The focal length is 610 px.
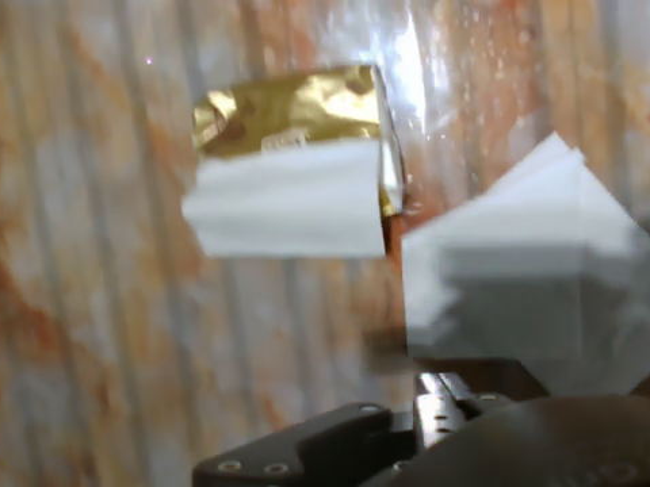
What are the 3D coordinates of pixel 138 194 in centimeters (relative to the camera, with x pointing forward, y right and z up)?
(44.6, -13.5, 3.6)

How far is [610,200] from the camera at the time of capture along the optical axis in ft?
1.303

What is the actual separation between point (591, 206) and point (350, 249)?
164mm

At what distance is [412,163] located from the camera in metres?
0.413

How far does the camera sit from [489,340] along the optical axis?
1.385ft

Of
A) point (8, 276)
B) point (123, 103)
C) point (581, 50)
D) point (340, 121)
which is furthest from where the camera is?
point (8, 276)

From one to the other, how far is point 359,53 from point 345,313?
0.179 metres

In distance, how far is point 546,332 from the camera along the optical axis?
1.364ft

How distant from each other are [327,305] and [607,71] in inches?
9.41

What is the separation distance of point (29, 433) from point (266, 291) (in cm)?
22.8

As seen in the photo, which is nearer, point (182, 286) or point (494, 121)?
point (494, 121)

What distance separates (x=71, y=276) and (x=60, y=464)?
153mm

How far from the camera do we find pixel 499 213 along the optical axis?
15.93 inches

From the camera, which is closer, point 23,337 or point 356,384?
point 356,384

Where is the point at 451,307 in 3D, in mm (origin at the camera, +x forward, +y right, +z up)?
(422, 88, -45)

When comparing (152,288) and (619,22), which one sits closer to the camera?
(619,22)

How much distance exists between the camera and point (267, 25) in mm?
414

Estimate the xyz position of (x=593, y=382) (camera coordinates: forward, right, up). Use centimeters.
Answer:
(41.8, 18.4, -9.5)

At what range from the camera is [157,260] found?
45.2 cm

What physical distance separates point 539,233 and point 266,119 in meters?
0.193

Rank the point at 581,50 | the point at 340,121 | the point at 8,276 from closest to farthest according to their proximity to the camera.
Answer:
1. the point at 340,121
2. the point at 581,50
3. the point at 8,276

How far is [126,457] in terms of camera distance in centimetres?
47.9

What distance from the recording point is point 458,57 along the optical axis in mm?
398
